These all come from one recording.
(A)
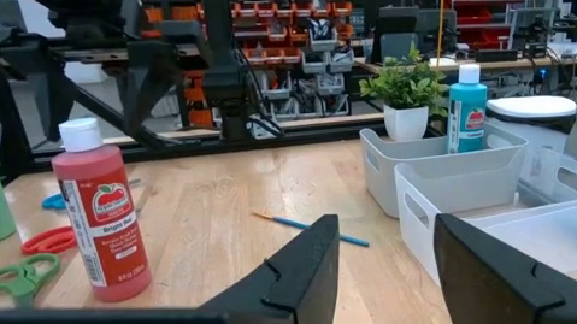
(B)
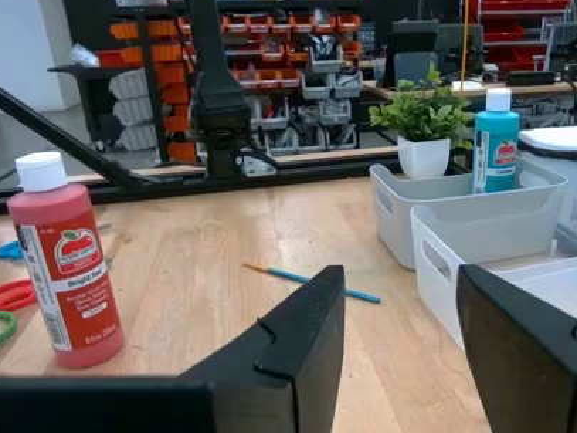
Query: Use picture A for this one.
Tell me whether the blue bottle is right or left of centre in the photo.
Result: right
